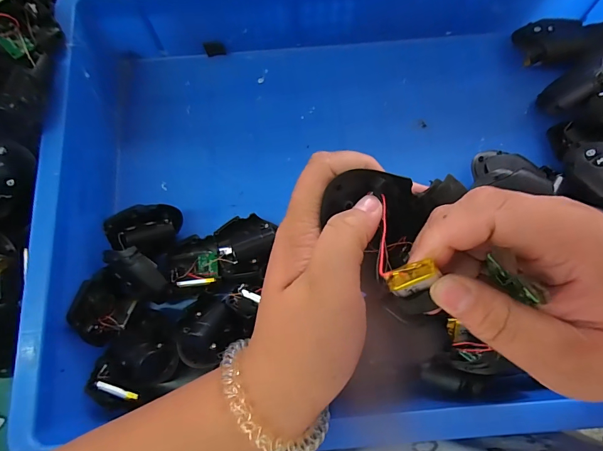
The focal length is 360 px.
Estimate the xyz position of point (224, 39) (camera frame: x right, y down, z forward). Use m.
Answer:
(-0.077, -0.188, 0.372)

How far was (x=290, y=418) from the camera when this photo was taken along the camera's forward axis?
0.152m

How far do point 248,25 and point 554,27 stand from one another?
0.297m

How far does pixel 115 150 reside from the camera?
351mm

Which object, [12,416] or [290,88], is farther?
[290,88]

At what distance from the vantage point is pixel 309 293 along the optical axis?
14.6cm

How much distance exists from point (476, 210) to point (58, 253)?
278mm

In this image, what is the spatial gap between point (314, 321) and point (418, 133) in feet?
0.895

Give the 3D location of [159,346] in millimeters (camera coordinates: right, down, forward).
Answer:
(-105, 89, 270)

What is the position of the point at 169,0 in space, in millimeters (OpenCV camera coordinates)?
(-119, -202, 332)

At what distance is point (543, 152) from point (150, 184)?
0.374 meters

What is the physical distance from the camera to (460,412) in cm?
24.5

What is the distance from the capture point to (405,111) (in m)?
0.364

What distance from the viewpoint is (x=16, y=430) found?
9.17 inches

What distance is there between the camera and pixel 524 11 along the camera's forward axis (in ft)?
1.171

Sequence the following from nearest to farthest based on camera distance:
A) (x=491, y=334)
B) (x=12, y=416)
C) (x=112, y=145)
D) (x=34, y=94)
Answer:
(x=491, y=334) → (x=12, y=416) → (x=34, y=94) → (x=112, y=145)

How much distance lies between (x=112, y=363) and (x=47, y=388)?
44mm

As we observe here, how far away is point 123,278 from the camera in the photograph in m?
0.296

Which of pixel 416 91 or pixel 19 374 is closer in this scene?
pixel 19 374

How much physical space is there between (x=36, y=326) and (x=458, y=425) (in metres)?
0.293

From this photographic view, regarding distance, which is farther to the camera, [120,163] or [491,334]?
[120,163]

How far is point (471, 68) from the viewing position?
0.371 m

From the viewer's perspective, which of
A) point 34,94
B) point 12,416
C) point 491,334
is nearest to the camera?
point 491,334
